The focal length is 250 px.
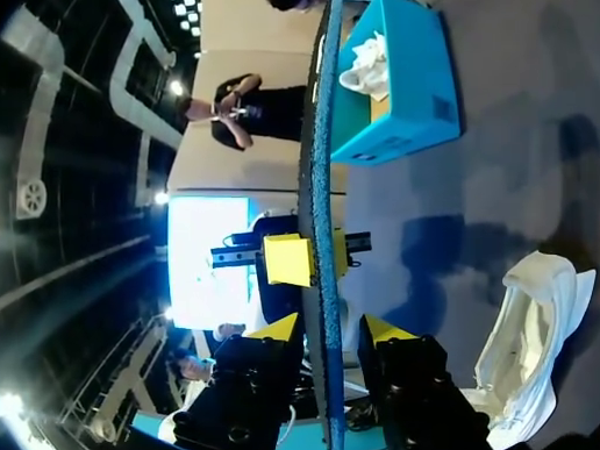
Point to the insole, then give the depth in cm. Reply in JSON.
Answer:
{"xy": [318, 148], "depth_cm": 8.3}

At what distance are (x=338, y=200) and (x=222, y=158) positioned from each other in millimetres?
1026

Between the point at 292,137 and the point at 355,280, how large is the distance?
1.327 meters

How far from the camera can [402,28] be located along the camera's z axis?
293mm

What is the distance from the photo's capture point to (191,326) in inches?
67.49

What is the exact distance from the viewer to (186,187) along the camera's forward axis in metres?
1.792

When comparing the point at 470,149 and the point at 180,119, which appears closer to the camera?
the point at 470,149

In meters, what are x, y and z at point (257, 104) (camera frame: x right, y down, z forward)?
(-0.332, -0.879, 1.624)

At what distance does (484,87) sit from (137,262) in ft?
17.408

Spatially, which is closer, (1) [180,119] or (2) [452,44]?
(2) [452,44]

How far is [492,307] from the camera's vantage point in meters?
0.254

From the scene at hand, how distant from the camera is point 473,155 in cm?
29.8

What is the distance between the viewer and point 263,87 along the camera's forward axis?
6.488 feet

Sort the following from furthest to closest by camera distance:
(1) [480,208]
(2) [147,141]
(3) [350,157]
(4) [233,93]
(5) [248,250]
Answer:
(2) [147,141]
(4) [233,93]
(3) [350,157]
(1) [480,208]
(5) [248,250]

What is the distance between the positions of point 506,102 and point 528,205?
150 millimetres

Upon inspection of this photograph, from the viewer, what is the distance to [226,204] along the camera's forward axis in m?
1.802

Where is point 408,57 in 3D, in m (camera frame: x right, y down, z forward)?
(0.165, -0.272, 0.297)

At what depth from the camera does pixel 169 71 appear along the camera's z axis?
403.2 cm
